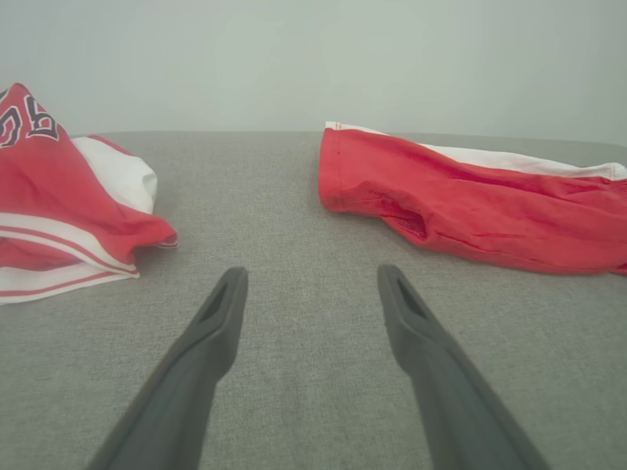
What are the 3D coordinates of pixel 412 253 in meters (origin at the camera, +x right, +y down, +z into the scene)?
(0.079, 0.015, 0.260)

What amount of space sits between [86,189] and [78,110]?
0.458 meters

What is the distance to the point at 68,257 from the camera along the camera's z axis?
21.3 centimetres

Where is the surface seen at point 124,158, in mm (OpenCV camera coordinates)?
(-150, -61, 264)

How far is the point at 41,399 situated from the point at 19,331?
5.0 centimetres

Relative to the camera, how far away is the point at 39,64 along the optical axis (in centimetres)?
50.9

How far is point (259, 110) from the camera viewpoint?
0.616 metres

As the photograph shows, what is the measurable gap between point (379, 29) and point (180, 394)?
650mm

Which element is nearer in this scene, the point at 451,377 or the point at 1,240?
the point at 451,377

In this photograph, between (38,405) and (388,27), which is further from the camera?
(388,27)

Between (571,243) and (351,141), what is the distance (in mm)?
214

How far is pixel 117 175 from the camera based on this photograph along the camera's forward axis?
0.248 meters

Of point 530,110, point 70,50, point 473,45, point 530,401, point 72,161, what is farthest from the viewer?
point 530,110

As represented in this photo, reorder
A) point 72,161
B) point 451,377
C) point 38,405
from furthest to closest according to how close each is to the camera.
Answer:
point 72,161 → point 38,405 → point 451,377

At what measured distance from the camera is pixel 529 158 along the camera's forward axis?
1.057 feet

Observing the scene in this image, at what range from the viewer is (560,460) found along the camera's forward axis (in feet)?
0.531

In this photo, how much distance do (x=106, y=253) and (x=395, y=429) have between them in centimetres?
20.0

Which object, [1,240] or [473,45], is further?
[473,45]

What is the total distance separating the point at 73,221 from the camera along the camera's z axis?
0.711 ft

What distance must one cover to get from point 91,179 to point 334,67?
48.5cm

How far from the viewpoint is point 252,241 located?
0.837ft

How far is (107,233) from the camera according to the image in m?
0.208

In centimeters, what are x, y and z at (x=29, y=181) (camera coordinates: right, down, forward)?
(-19.4, -3.7, 22.3)
